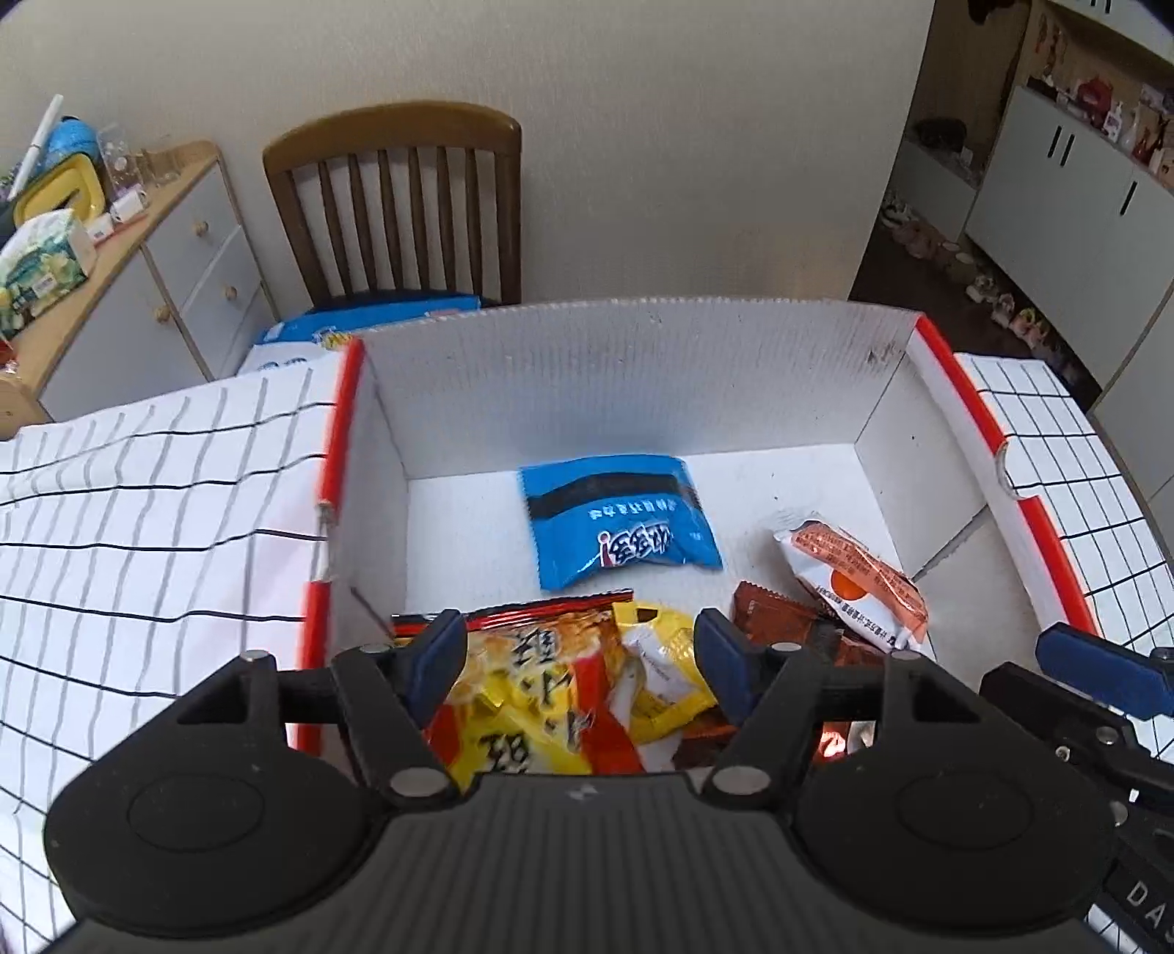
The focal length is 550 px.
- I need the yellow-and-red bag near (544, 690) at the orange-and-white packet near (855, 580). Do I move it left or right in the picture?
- right
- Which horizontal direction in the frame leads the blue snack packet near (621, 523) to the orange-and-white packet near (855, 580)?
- right
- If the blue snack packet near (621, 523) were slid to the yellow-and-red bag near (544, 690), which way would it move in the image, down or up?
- down
